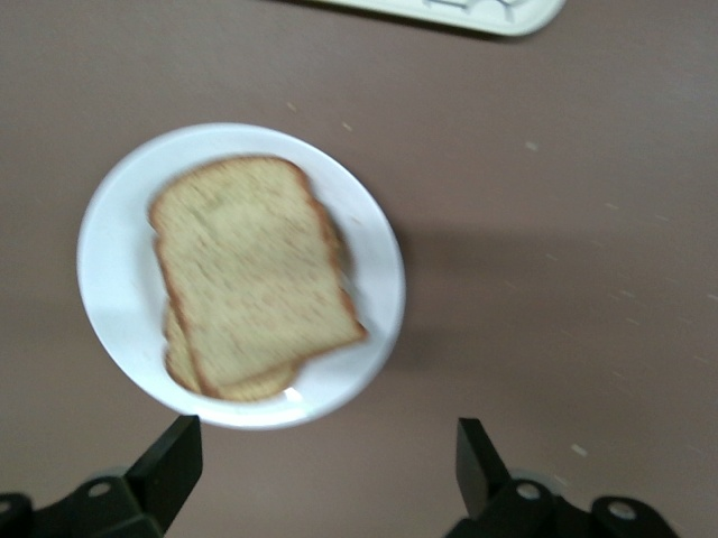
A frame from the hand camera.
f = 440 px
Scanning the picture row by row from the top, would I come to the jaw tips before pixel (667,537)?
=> yes
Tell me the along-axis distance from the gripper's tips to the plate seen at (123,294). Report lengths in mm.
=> 145 mm
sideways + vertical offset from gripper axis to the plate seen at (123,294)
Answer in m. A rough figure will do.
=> left: 0.16 m, up: 0.03 m
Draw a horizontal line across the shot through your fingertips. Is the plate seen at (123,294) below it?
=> no
